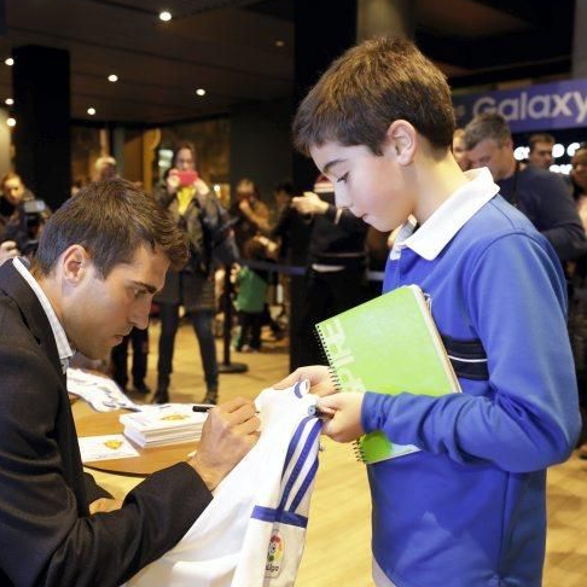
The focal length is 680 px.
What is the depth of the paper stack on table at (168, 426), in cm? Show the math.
Endpoints: (122, 430), (204, 421)
Actual size ≈ 23.6 cm
Apparent size = √((204 - 122)² + (430 - 421)²) = 82 px
Depth = focal length · actual size / apparent size = 680 · 23.6 / 82 = 195.7 cm
